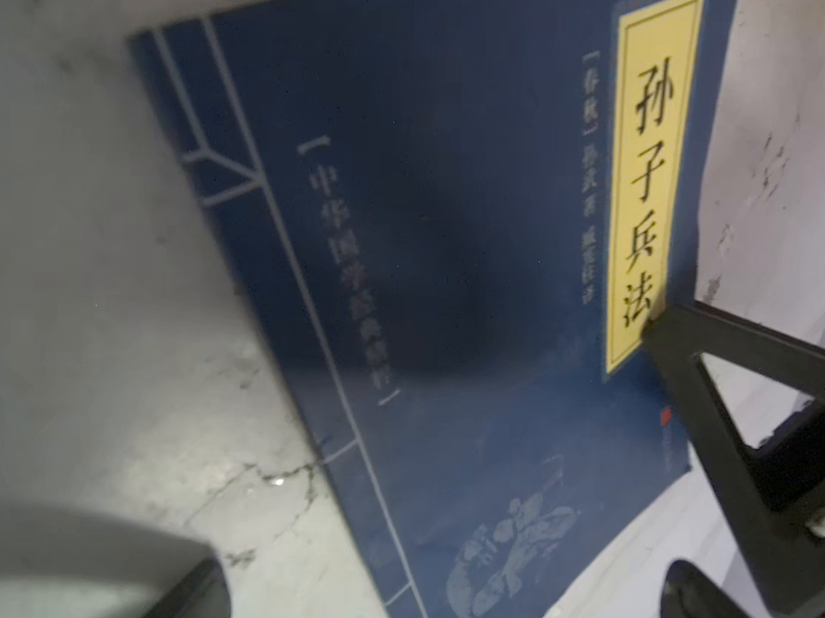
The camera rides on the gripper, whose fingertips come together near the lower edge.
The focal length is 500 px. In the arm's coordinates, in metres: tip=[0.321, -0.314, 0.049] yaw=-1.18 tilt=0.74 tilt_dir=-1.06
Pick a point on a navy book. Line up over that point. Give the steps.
Navy book: pixel (440, 132)
Going straight down, the gripper lands at: (357, 508)
Error right in the image ≈ 0.017 m
Error up in the image ≈ 0.075 m
Image right, in the arm's axes = (cos(yaw), sin(yaw)) = (cos(-1.18), sin(-1.18)) = (0.381, -0.925)
Image up, in the arm's axes = (-sin(yaw), cos(yaw)) = (0.925, 0.381)
Move = error right * image right + error up * image up = 0.017 * (0.381, -0.925) + 0.075 * (0.925, 0.381) = (0.076, 0.013) m
New position = tip + move = (0.321, -0.314) + (0.076, 0.013) = (0.397, -0.301) m
Distance to move = sqrt(0.076^2 + 0.013^2) = 0.077 m
Already lined up (within 0.02 m)? 0.077 >= 0.02, so no
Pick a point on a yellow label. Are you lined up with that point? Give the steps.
Yellow label: pixel (657, 36)
Going straight down, the gripper lands at: (357, 508)
Error right in the image ≈ 0.072 m
Error up in the image ≈ 0.093 m
Image right, in the arm's axes = (cos(yaw), sin(yaw)) = (cos(-1.18), sin(-1.18)) = (0.381, -0.925)
Image up, in the arm's axes = (-sin(yaw), cos(yaw)) = (0.925, 0.381)
Move = error right * image right + error up * image up = 0.072 * (0.381, -0.925) + 0.093 * (0.925, 0.381) = (0.113, -0.031) m
New position = tip + move = (0.321, -0.314) + (0.113, -0.031) = (0.434, -0.345) m
Distance to move = sqrt(0.113^2 + (-0.031)^2) = 0.117 m
Lined up (within 0.02 m)? 0.117 >= 0.02, so no
